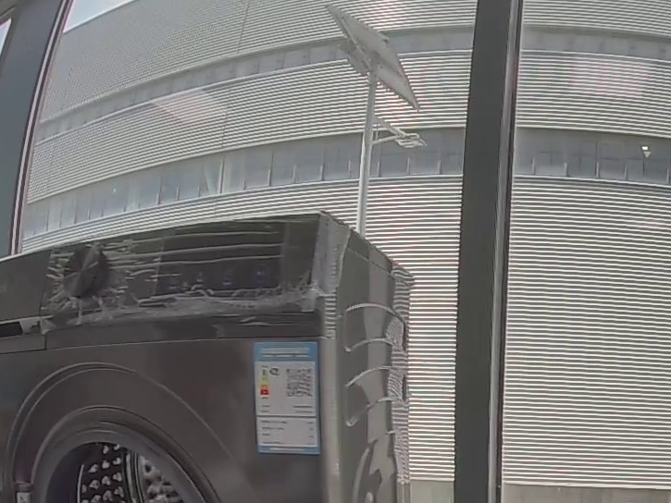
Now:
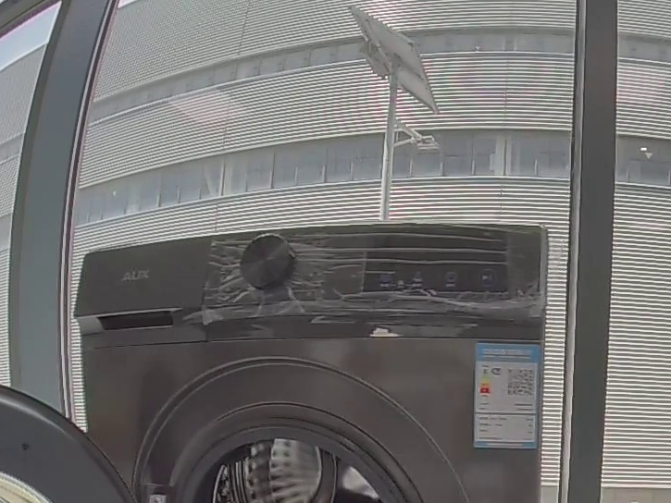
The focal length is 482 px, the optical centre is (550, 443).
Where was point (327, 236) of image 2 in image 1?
[133, 242]
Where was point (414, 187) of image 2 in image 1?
[317, 183]
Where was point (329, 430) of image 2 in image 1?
[141, 433]
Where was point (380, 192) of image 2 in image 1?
[285, 190]
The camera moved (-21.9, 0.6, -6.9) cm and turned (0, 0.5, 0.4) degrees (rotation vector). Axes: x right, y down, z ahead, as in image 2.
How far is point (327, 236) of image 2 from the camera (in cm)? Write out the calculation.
Match in image 1: (133, 242)
Lens distortion: too large to triangulate
Depth by eye: about 46.4 cm
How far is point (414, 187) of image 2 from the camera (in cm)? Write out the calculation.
Match in image 1: (317, 183)
Lens distortion: too large to triangulate
Depth by eye: about 98.3 cm
